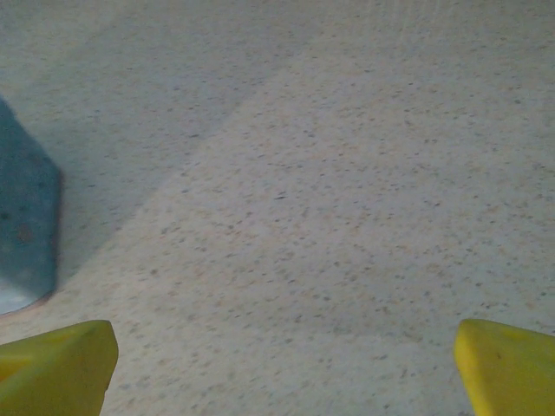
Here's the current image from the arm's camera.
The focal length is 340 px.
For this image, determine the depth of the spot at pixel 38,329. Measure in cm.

20.6 cm

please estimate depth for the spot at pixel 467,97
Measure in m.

0.308 m

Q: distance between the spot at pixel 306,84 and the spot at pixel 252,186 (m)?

0.134 m

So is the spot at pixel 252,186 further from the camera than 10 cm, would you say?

yes

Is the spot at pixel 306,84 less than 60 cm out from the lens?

yes

